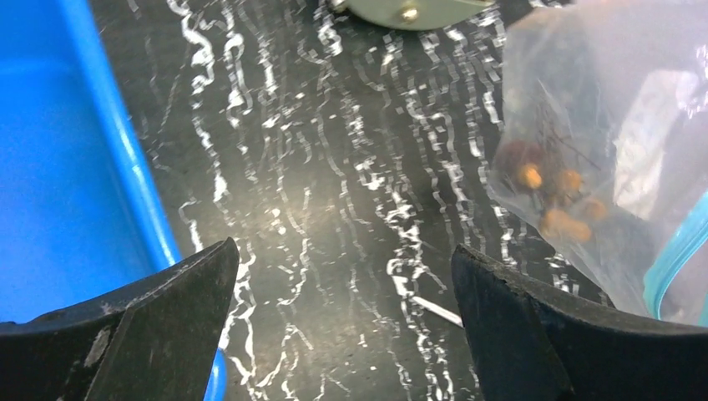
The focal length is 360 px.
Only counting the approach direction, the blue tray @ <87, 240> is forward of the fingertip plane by 4in.
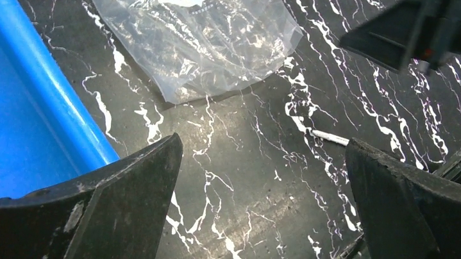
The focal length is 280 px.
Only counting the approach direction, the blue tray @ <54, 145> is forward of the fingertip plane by 3in.
